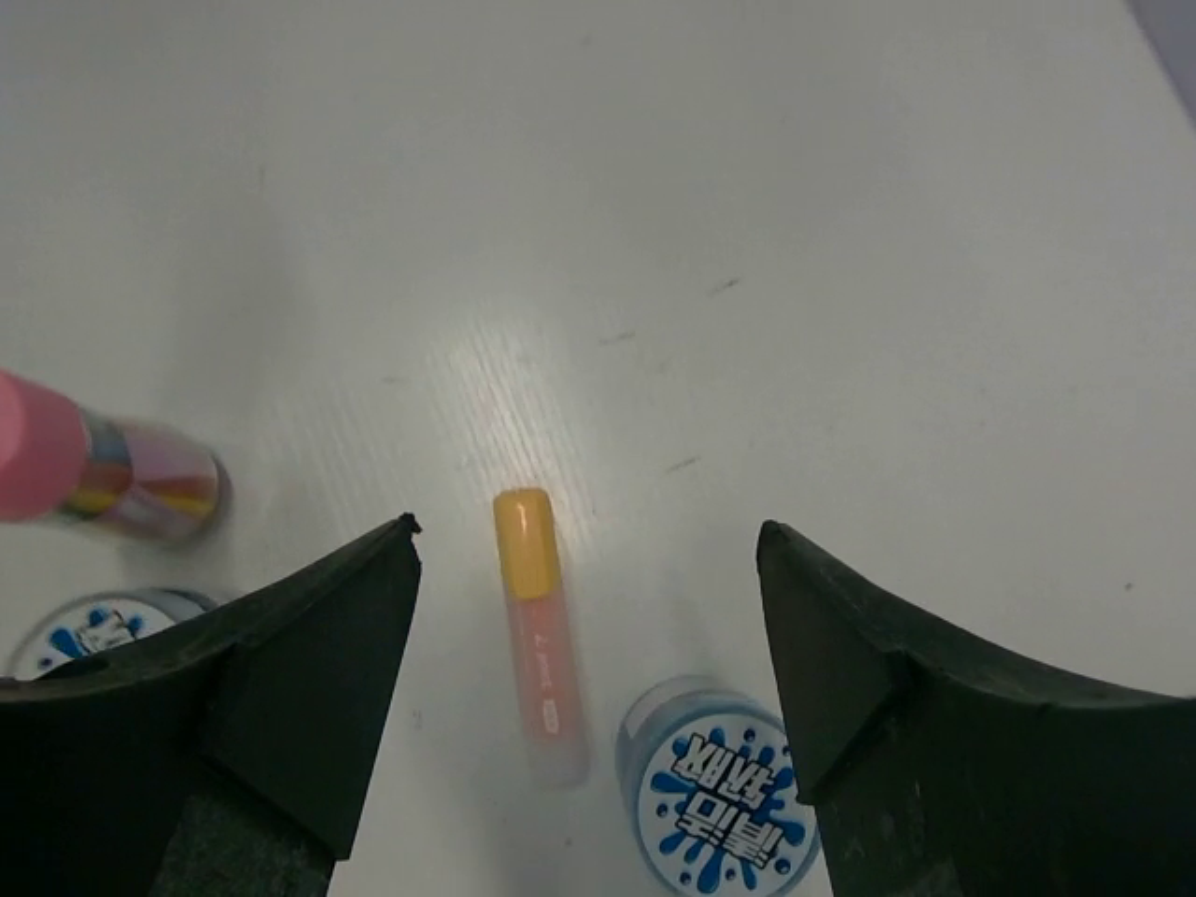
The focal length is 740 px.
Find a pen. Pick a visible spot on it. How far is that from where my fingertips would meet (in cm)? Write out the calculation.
Where the fingertips would meet: at (585, 537), depth ≈ 14.9 cm
Pen: at (531, 628), depth ≈ 29.2 cm
Ahead = object depth - fingertip depth = 29.2 - 14.9 = 14.3 cm
Right of the fingertips ≈ -2.7 cm
Down from the fingertips ≈ 5.5 cm
Straight-line distance = sqrt(ahead^2 + right^2 + down^2) = sqrt(14.3^2 + (-2.7)^2 + 5.5^2) = 15.6 cm
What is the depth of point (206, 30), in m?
0.343
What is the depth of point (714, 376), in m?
0.330
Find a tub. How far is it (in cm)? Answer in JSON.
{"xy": [724, 785], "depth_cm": 23.4}
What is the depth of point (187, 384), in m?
0.312
